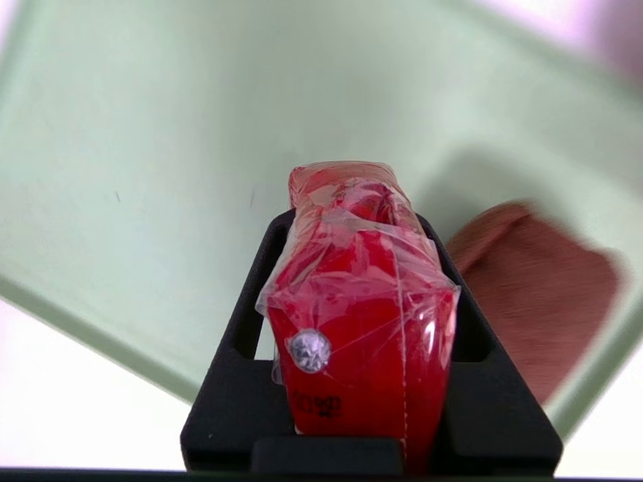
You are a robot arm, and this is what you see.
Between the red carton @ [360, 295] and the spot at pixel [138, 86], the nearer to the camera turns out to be the red carton @ [360, 295].
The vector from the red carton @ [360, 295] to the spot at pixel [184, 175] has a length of 211 millimetres.
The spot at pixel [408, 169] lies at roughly 243 millimetres from the camera.
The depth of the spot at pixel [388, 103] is 239 millimetres.
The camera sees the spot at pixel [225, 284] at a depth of 257 millimetres.
